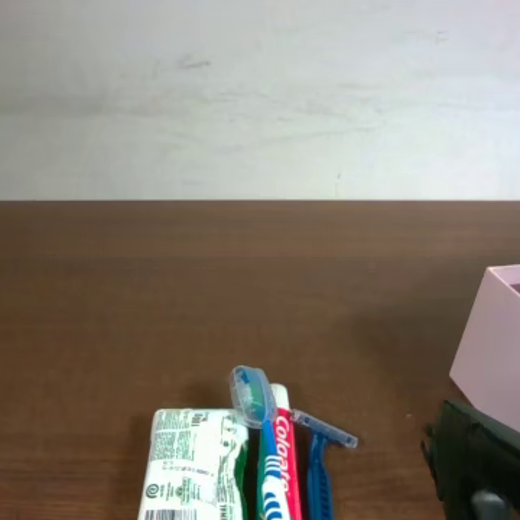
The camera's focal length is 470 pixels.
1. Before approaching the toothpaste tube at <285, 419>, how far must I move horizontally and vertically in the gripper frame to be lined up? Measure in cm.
Move 4.7 cm to the right and 13.6 cm down.
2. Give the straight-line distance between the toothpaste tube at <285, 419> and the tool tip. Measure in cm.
Close to 20.1 cm.
